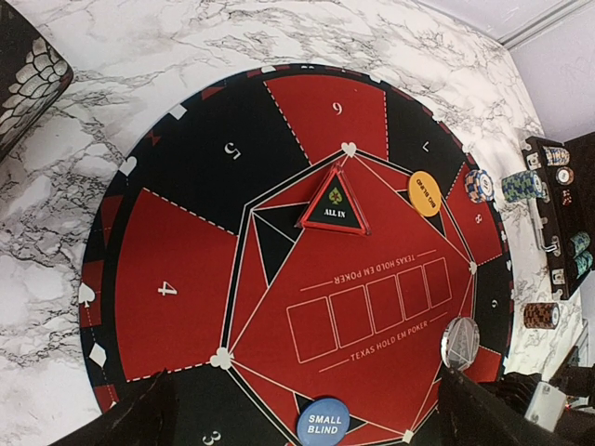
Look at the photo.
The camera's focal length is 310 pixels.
If the jaws kept going straight ahead, would they pass within 4 cm of the small red-edged triangular marker seen at (333,209)?
Answer: yes
how far left or right do the fingers have to go to be in line with the round blue disc
In cm, please. Reply in plain English.
Answer: The left-right offset of the round blue disc with respect to the end effector is 1.5 cm right.
Estimate how much forward motion is left before the fingertips come level with the small red-edged triangular marker seen at (333,209). In cm, please. Reply in plain English.
Answer: The forward distance from the fingertips along the gripper's axis to the small red-edged triangular marker seen at (333,209) is 17.9 cm.
With 3 cm more along my pointing direction, would I still be short of the round blue disc?
Answer: yes
In the wrist image, what vertical offset does the round blue disc have from the end effector's pointing axis in cm? Reply in plain English.
Answer: The TCP, moving up or down in the tool frame to center on the round blue disc, needs to go 15.0 cm down.
